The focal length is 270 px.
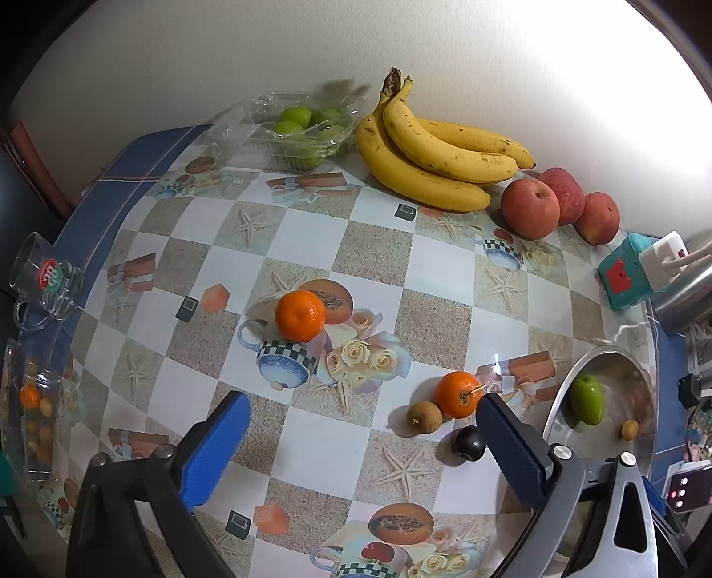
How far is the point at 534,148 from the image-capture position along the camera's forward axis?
0.285 m

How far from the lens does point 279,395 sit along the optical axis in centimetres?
20.6

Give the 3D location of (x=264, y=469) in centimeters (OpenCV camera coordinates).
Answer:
(-7.6, 12.4, 18.2)

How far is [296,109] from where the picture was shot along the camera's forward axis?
304 millimetres

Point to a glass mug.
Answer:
(45, 284)

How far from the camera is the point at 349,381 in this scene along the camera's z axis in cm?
21.3

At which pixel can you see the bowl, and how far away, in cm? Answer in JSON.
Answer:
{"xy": [574, 382], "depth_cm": 19.8}

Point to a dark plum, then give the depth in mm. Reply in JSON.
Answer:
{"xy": [467, 442], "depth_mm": 179}

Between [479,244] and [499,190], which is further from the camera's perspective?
[499,190]

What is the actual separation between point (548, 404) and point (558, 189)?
0.865 feet

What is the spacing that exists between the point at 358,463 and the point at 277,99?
0.474 m

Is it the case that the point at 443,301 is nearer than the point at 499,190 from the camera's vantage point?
Yes

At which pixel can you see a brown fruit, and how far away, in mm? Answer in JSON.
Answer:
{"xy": [423, 417], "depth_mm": 184}

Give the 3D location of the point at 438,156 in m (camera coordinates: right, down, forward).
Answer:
(0.079, -0.160, 0.238)

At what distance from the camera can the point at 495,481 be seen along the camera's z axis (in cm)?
18.3

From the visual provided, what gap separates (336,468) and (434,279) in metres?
0.184

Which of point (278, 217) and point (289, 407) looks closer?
point (289, 407)

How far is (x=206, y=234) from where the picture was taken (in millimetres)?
255

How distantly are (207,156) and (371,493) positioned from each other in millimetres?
468

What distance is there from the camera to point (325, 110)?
11.85 inches

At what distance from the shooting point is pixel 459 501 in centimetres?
17.7
